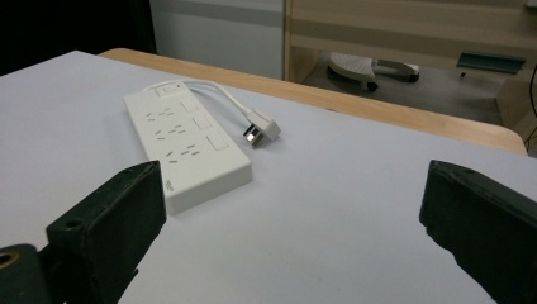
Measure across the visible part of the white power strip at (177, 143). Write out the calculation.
Physical size ≈ 8.2 cm
Edge pixels: (147, 156), (220, 127)
Apparent size = √((220 − 147)² + (156 − 127)²) = 79 px
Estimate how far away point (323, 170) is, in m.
0.29
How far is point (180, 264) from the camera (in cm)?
21.3
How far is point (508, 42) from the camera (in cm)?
107.1
